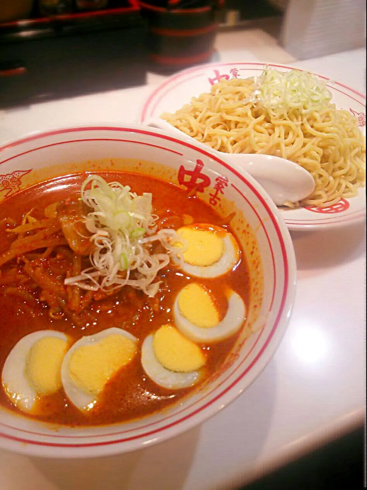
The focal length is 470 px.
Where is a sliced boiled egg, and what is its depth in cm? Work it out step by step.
Location: (95, 364)
Edges: (68, 397), (124, 330)
Span in pixels = √((124 − 68)² + (397 − 330)²) = 87 px
Real span ≈ 5.1 cm
Depth = focal length × real span ÷ span in pixels = 470 × 5.1 ÷ 87 = 27.6 cm
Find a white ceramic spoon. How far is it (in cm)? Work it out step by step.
Location: (260, 169)
Edges: (147, 120), (311, 191)
Span in pixels = √((311 − 147)² + (191 − 120)²) = 179 px
Real span ≈ 14.2 cm
Depth = focal length × real span ÷ span in pixels = 470 × 14.2 ÷ 179 = 37.3 cm
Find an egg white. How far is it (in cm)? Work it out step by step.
Location: (67, 378)
Edges: (69, 399), (107, 329)
Span in pixels = √((107 − 69)² + (399 − 329)²) = 80 px
Real span ≈ 4.6 cm
Depth = focal length × real span ÷ span in pixels = 470 × 4.6 ÷ 80 = 27.0 cm
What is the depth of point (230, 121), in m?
0.449
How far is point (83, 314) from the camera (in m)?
0.303
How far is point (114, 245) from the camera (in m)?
0.304
